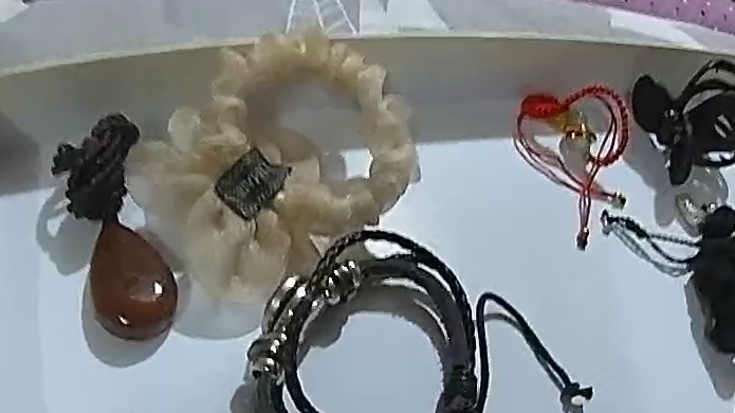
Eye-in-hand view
1. Would a sleeve tailored to the brown pendant be too loose on the cream scrunchie?
no
2. If you could just squeeze the cream scrunchie through an opening, would the brown pendant make it through that same opening?
yes
3. If air were blown at the brown pendant from the photo's middle outward, which way would the brown pendant be pushed, right or left?
left
4. Because of the cream scrunchie, which side of the frame is the safe lane, left or right?
right
